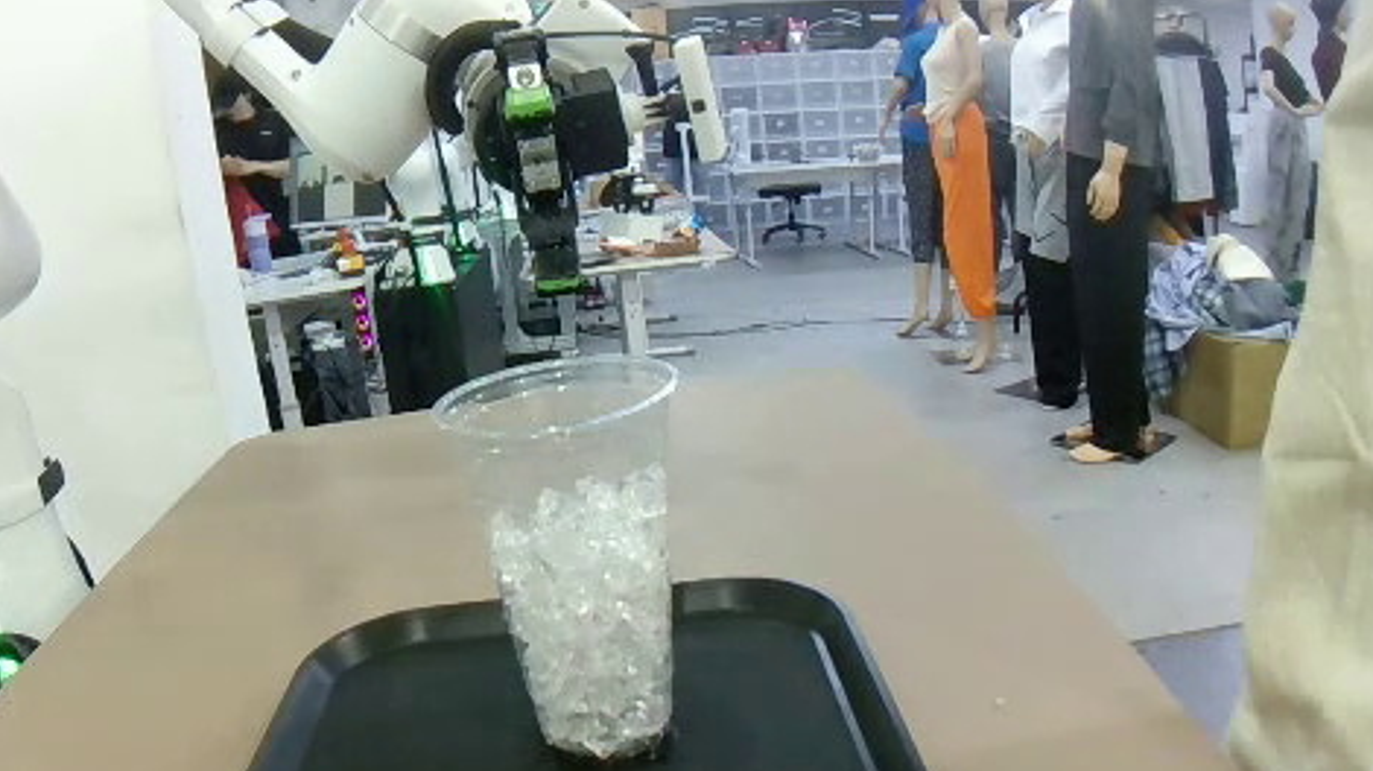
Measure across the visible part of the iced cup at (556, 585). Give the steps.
Actual size ≈ 14.7 cm
Opposite edges: (556, 363), (556, 746)
Size in the image = 746 - 363 = 383 px
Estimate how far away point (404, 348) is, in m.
2.843
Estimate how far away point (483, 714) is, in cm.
45.2
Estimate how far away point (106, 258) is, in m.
1.741
